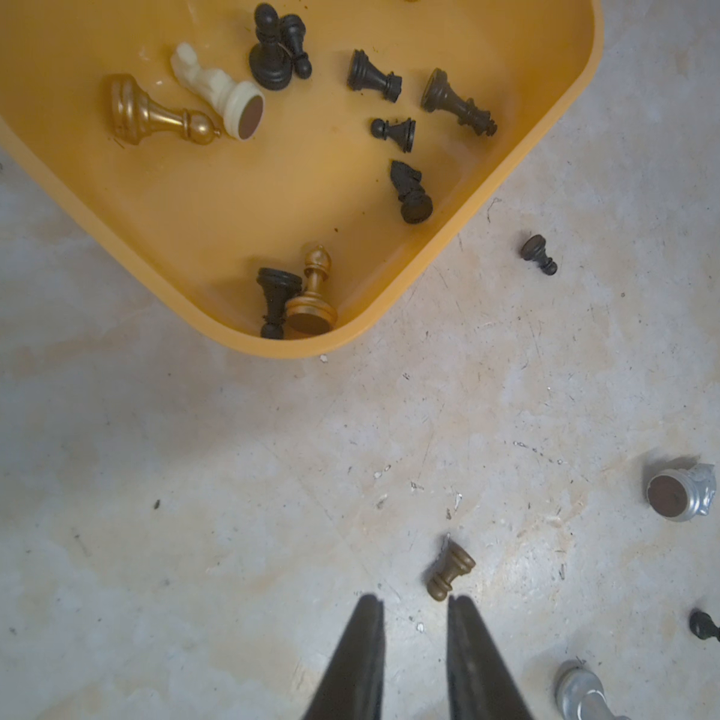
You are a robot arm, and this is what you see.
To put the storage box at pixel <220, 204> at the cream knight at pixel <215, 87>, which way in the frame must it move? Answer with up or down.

Up.

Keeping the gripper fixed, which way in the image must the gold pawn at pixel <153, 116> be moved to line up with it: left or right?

Right.

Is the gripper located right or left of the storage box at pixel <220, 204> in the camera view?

Right.

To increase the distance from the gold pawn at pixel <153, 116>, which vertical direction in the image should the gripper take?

Down.

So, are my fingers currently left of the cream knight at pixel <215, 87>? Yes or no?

No.

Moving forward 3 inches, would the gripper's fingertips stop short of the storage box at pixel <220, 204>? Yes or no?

Yes.

